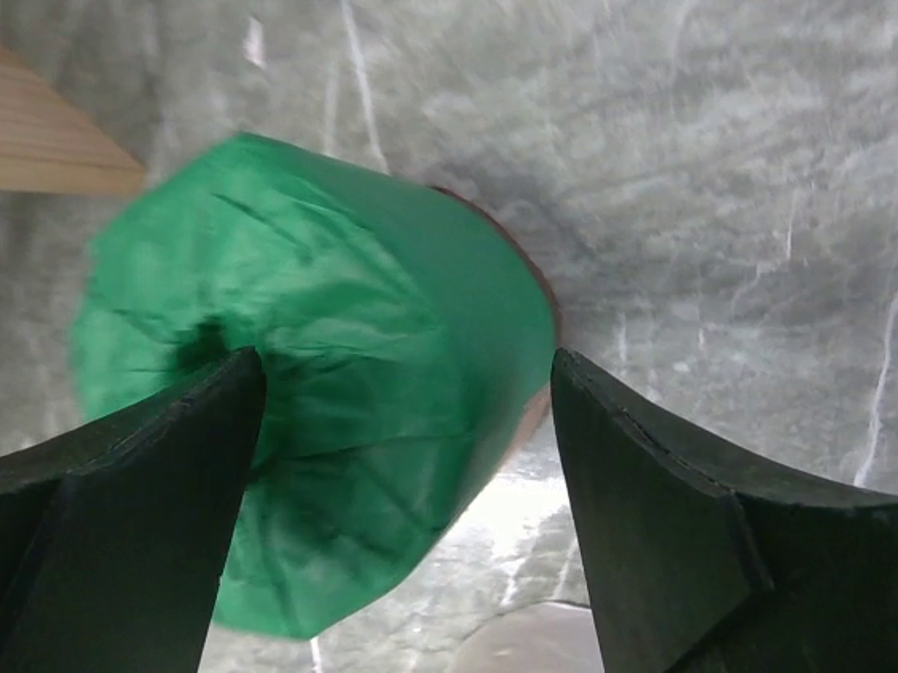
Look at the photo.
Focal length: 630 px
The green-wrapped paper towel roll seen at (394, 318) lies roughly 2.9 cm from the fingertips.
